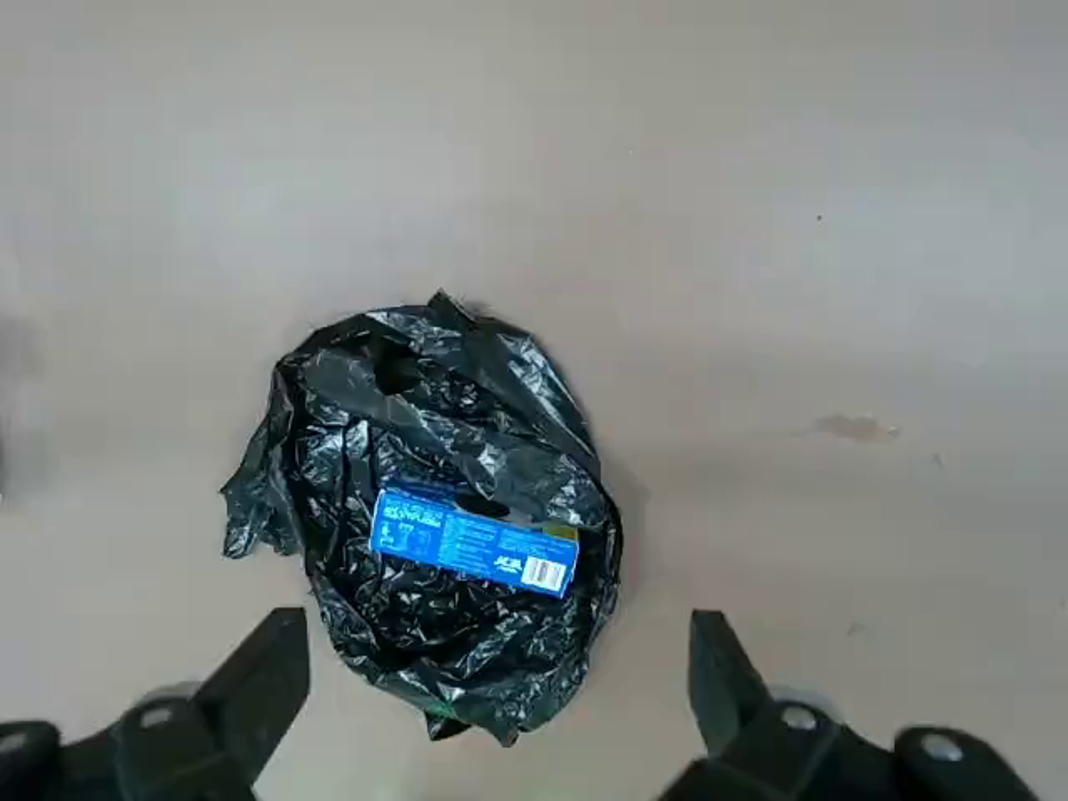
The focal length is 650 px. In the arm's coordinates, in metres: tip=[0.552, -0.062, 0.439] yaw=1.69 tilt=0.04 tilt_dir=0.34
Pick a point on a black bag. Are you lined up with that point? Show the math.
Black bag: at (436, 392)
Going straight down, the gripper lands at: (530, 395)
Offset right in the image ≈ -0.073 m
Offset up in the image ≈ 0.005 m
Image right, in the arm's axes = (cos(yaw), sin(yaw)) = (cos(1.69), sin(1.69)) = (-0.119, 0.993)
Image up, in the arm's axes = (-sin(yaw), cos(yaw)) = (-0.993, -0.119)
Move = offset right × image right + offset up × image up = -0.073 × (-0.119, 0.993) + 0.005 × (-0.993, -0.119) = (0.004, -0.073) m
Goal = tip + move = (0.552, -0.062) + (0.004, -0.073) = (0.556, -0.135) m
Distance to move = √(0.004² + (-0.073)²) = 0.073 m
Lined up (within 0.02 m)? 0.073 ≥ 0.02, so no
